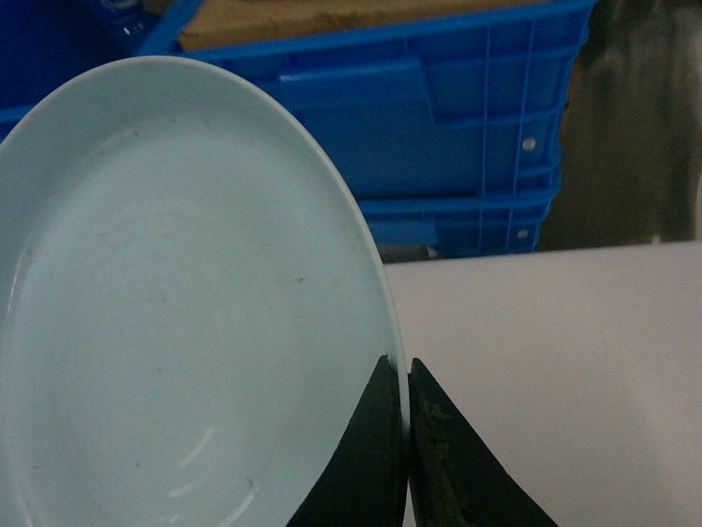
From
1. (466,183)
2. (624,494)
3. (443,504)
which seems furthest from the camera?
(466,183)

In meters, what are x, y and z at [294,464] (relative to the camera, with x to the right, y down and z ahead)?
(-0.016, 0.049, 0.115)

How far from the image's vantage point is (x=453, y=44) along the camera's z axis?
283mm

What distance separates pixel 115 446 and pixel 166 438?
22mm

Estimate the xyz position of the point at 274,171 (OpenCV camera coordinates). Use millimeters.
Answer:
(-22, -28, 118)

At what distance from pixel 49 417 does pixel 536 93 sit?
331 millimetres

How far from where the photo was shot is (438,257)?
46.1 cm

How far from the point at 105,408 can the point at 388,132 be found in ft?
0.907

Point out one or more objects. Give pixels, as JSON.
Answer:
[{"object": "blue tray", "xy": [384, 148]}]

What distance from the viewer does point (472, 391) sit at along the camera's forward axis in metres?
0.348

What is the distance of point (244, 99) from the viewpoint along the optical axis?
0.365 ft

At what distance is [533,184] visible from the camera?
37.5 cm

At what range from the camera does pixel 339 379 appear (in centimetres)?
10.9

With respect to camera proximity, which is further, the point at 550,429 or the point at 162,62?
the point at 550,429

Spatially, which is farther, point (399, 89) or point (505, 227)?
point (505, 227)

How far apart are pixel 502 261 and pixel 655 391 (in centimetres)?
15.5

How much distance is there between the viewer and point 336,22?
0.316 m

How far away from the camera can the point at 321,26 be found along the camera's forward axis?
1.046 feet
